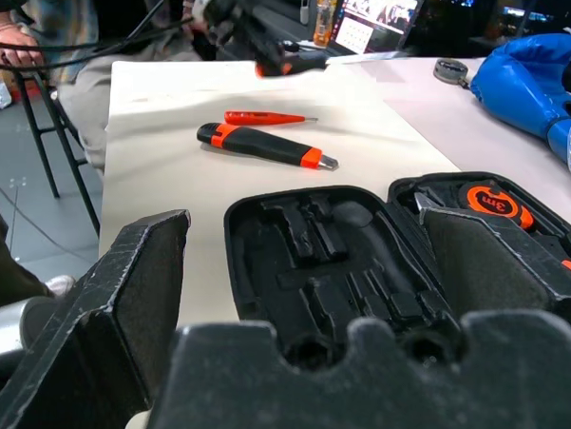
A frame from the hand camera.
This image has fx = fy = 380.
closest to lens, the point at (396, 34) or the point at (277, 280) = point at (277, 280)
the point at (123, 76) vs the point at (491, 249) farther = point at (123, 76)
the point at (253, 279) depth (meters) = 0.262
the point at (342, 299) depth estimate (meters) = 0.250
